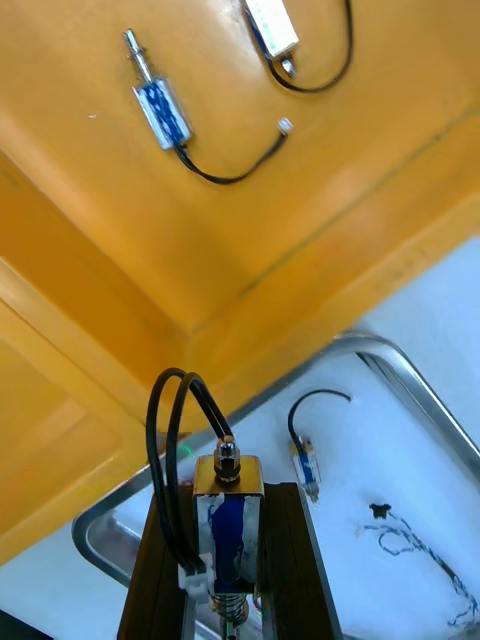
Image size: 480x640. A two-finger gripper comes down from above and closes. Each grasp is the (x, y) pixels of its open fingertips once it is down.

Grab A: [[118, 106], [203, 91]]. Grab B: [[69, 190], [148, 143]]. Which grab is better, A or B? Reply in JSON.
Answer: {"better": "A", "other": "misses"}

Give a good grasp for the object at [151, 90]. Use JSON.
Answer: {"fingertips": [[133, 136], [201, 96]]}

